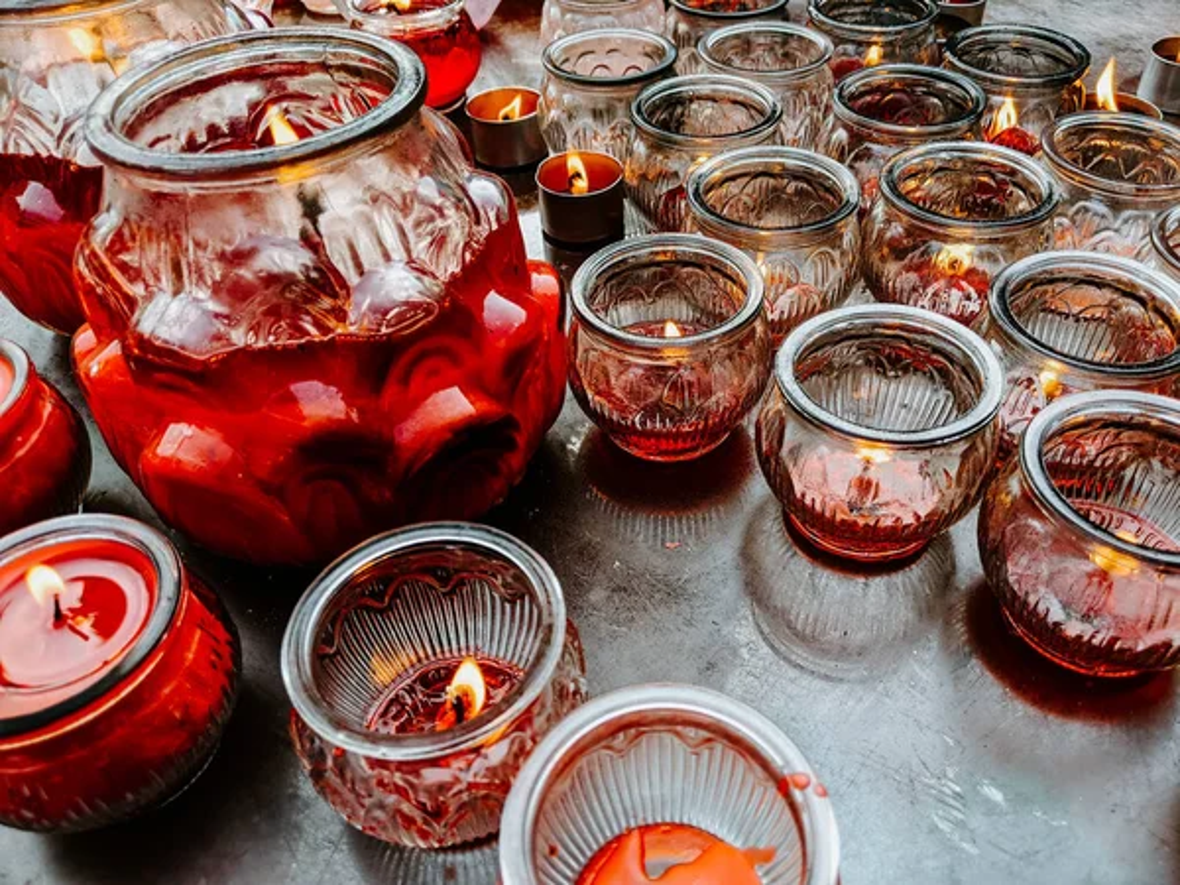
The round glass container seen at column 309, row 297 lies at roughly 37.6 centimetres from the camera.
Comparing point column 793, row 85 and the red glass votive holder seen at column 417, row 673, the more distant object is point column 793, row 85.
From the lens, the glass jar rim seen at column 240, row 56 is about 41.4 centimetres away.
